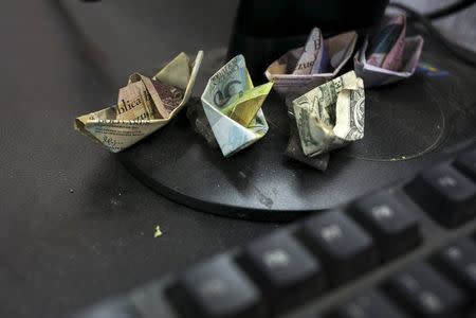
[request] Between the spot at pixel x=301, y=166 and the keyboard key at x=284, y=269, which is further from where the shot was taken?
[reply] the spot at pixel x=301, y=166
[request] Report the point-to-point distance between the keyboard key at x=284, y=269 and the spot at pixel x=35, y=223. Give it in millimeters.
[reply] 87mm
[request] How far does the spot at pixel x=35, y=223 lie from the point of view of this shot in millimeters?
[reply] 249mm
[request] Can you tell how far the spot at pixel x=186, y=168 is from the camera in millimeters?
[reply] 261mm
